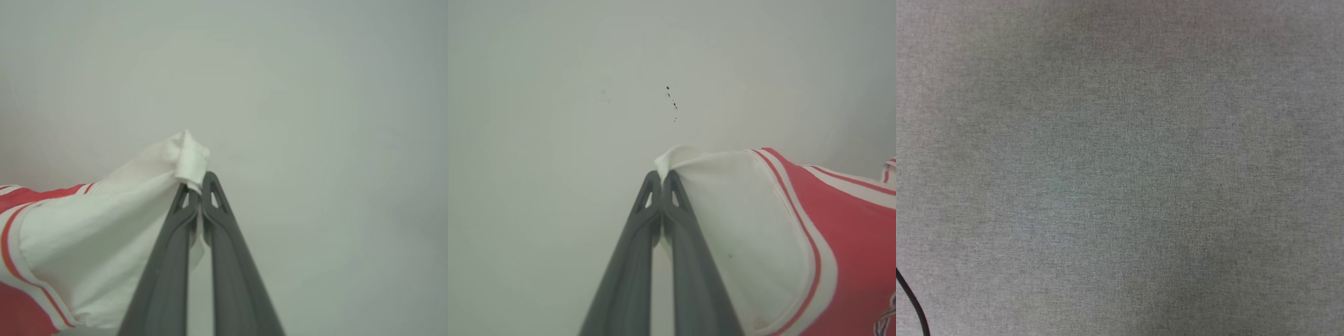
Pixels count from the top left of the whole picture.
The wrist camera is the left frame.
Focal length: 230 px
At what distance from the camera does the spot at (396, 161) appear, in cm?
35.5 centimetres

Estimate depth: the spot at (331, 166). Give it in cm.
35.4 centimetres

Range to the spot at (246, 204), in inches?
14.1 inches

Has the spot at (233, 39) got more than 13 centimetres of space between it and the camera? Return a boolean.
true

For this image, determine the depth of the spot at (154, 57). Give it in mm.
278 millimetres

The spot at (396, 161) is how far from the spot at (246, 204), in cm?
22.7 centimetres

